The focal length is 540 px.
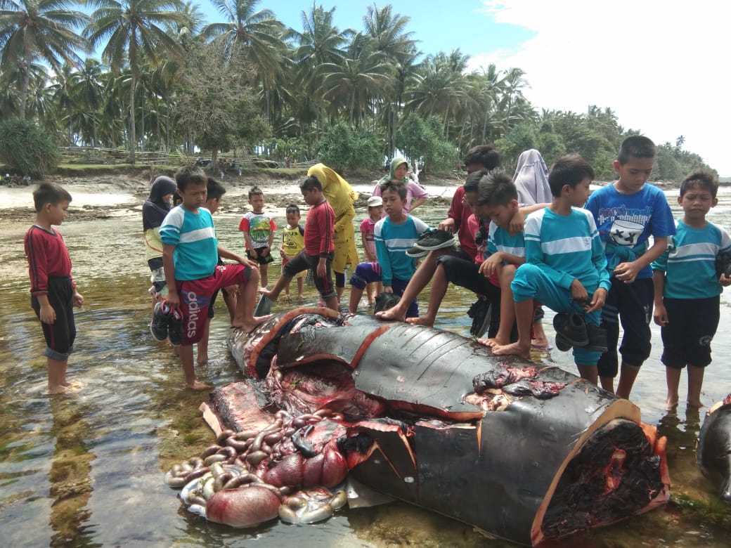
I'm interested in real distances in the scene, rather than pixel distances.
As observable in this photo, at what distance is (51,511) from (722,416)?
392 centimetres

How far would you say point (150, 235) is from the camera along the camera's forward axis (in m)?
6.04

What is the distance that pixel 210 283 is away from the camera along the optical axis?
15.7 ft

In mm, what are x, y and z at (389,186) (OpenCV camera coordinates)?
(241, -870, 5375)

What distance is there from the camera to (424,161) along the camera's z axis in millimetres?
51031

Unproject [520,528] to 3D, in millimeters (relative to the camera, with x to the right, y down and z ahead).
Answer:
(735, 1208, 2564)

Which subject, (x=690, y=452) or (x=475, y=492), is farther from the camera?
(x=690, y=452)

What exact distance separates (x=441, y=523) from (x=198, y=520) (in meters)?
1.31

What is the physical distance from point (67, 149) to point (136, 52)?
9.45 metres

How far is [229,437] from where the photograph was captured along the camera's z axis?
368 centimetres

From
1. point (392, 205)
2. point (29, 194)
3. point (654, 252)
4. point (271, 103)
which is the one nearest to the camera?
point (654, 252)

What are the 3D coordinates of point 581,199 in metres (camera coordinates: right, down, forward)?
(1.47, -0.50, 3.68)

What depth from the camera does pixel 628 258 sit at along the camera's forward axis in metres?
3.98

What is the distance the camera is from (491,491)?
2.65 m

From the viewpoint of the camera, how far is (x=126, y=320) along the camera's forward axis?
730 centimetres

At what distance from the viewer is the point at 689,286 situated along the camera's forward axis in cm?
404

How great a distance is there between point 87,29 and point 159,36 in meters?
4.94

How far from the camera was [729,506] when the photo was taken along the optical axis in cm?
293

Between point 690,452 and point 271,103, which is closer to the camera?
point 690,452

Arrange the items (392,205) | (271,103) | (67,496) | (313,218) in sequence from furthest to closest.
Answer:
(271,103)
(313,218)
(392,205)
(67,496)

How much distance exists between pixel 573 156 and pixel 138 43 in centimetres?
4239

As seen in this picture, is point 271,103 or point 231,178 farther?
point 271,103

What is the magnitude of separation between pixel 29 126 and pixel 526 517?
35.7m
